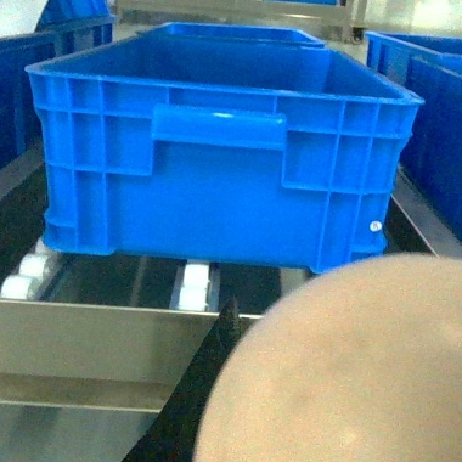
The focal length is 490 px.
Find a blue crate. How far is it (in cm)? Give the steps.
Pixel: (193, 147)
Edge pixels: (44, 138), (395, 163)
Span in pixels = √((395 - 44)² + (163 - 138)²) = 352 px
Physical span ≈ 29.1 cm
Distance = focal length · physical span / span in pixels = 490 · 29.1 / 352 = 40.5 cm
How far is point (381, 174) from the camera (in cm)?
41.0
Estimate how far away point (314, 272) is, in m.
0.453
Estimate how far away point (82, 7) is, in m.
1.031
